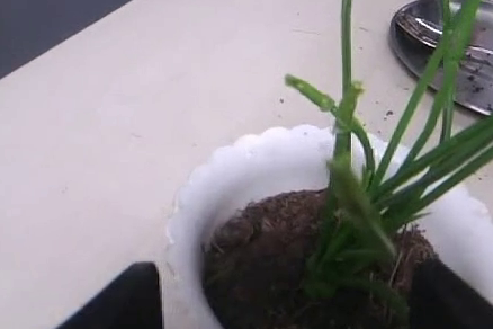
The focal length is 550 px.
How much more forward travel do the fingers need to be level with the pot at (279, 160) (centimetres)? 11.6 centimeters.
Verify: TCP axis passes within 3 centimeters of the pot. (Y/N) Y.
